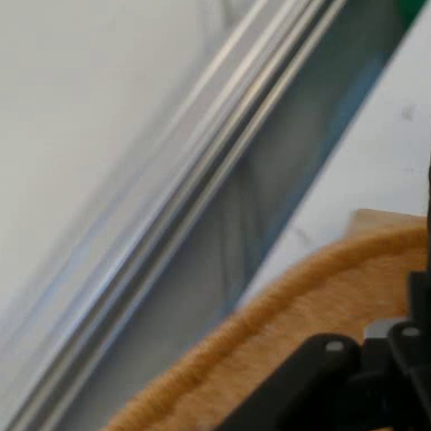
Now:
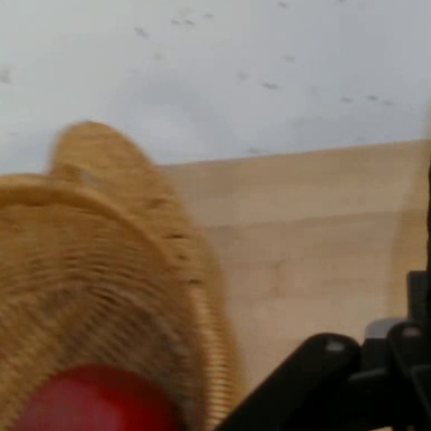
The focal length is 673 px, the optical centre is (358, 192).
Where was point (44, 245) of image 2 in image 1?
out of view
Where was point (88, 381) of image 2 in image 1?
out of view
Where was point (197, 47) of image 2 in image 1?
out of view
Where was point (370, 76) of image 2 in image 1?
out of view
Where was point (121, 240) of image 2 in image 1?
out of view
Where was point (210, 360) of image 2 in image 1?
out of view
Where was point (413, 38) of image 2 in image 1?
out of view
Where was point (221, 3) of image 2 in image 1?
out of view
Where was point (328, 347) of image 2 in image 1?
on the gripper
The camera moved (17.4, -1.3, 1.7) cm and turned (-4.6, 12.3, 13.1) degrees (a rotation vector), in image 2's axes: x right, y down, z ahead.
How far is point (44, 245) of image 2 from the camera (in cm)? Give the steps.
In image 1: out of view, so can't triangulate
Estimated depth ≈ 39.9 cm
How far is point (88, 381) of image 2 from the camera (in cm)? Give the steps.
In image 1: out of view, so can't triangulate
Estimated depth ≈ 32.8 cm
